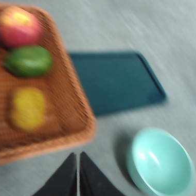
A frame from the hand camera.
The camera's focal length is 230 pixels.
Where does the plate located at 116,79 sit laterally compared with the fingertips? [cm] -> 8.5 centimeters right, more or less.
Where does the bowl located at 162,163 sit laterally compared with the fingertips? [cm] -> 16.0 centimeters right, more or less.
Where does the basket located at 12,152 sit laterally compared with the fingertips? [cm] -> 8.3 centimeters left, more or less.
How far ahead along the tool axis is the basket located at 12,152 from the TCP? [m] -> 0.150 meters.
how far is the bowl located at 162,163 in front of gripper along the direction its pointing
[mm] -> Close to 275 millimeters.
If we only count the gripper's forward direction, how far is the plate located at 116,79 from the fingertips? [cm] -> Around 40.9 centimeters forward.
